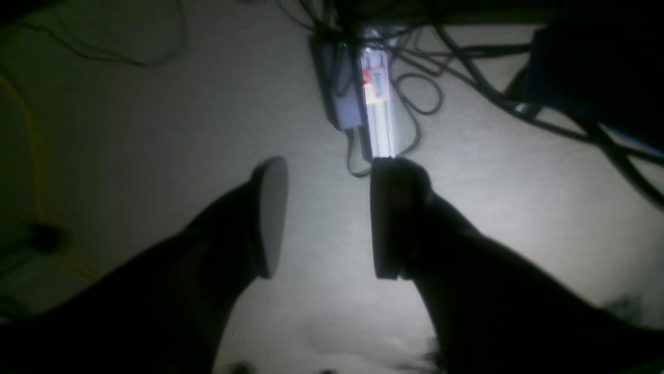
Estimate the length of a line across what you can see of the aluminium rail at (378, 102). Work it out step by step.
True size ≈ 6.4 cm
Edges: (364, 104), (391, 101)
Apparent size = √((391 − 364)² + (104 − 101)²) = 27 px
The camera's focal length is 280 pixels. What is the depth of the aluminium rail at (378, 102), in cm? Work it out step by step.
Depth = focal length × true size / apparent size = 280 × 6.4 / 27 = 66.4 cm
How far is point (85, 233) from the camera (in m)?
0.764
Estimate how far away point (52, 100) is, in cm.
60.6
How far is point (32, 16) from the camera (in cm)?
53.3
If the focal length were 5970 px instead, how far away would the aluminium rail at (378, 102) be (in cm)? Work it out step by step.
Depth = focal length × true size / apparent size = 5970 × 6.4 / 27 = 1415.1 cm
